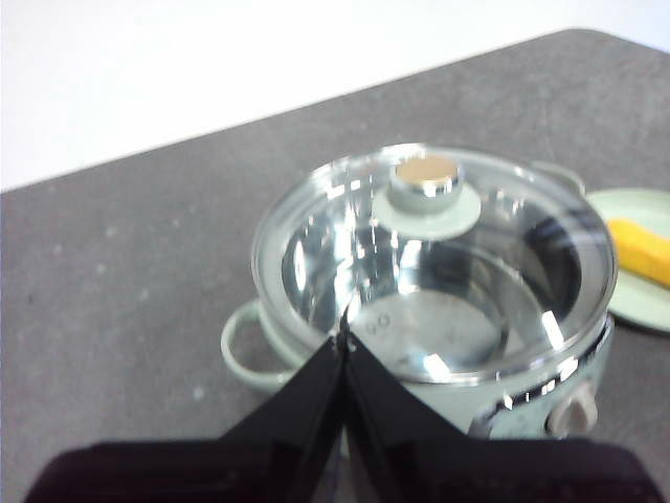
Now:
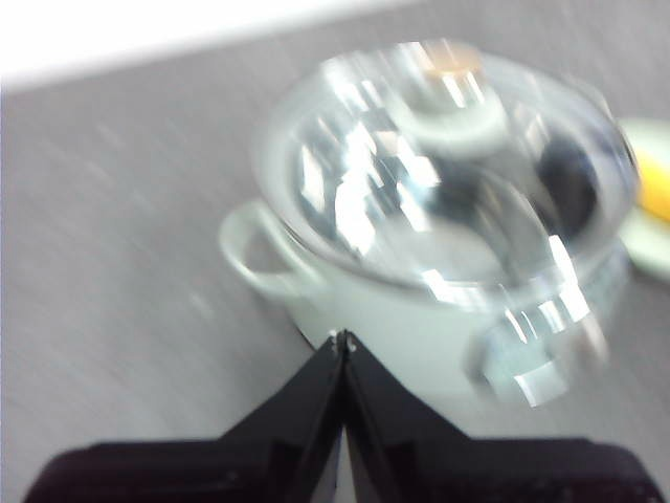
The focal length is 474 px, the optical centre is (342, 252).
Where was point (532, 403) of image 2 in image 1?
hidden
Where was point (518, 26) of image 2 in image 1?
[497, 108]
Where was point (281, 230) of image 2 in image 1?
[276, 328]
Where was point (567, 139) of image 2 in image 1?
[549, 222]
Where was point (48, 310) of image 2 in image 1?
[49, 415]
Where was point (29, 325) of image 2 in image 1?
[30, 431]
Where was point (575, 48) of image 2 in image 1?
[552, 126]
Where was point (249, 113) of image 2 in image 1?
[247, 204]
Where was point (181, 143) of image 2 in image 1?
[182, 236]
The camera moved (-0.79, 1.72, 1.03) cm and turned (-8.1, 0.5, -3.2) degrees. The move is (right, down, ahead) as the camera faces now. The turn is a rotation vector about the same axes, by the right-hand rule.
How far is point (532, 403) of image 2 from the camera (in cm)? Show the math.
Match in image 1: hidden, so can't triangulate
Depth by eye ≈ 35.1 cm
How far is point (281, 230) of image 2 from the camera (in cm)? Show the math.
Match in image 1: (276, 328)
Lens distortion: small
Without the rotation = (276, 328) rotated by (8.1, -0.5, 3.2) degrees = (270, 257)
Shift in y = 257 - 230 = 27 px
Pixels from centre = 257 - 252 = 5 px
Depth = (focal length · move down - pixels from centre · move ahead) / shift = (474 · 1.72 - 5 · 1.03) / 27 = (815.28 - 5.15) / 27 = 810.13 / 27 = 30.0 cm
